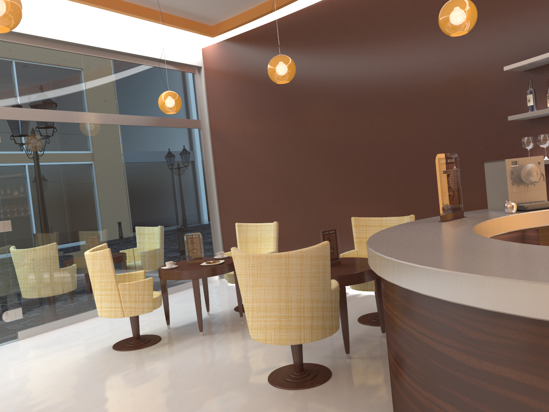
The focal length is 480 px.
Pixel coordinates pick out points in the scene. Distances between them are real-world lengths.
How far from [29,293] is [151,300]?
189cm

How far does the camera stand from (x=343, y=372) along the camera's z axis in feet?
11.6

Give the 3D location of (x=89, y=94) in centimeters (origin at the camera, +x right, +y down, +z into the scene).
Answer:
(-243, -146, 623)

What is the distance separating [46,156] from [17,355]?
2312mm

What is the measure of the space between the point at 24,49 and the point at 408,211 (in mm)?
4922

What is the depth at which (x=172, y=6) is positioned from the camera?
6455mm

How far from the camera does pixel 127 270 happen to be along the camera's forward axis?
21.4ft

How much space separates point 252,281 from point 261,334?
379 mm

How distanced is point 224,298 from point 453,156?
4189mm

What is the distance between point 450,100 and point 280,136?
102 inches

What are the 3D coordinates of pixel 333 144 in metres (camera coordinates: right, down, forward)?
(0.79, -0.82, 6.35)

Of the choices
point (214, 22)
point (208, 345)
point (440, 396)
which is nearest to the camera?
point (440, 396)

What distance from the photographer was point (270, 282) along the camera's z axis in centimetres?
316

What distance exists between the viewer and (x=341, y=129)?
6.23 metres

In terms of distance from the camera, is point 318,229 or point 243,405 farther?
point 318,229

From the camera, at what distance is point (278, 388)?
336cm

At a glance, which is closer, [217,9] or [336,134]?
[336,134]

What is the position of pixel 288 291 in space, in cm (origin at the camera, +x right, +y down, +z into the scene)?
(9, 57, 315)

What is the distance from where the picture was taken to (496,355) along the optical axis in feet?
4.62

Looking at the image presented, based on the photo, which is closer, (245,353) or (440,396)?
(440,396)

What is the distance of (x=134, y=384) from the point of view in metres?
3.72

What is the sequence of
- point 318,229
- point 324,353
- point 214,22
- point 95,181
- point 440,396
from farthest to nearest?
point 214,22
point 318,229
point 95,181
point 324,353
point 440,396

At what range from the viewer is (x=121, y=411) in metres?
3.26
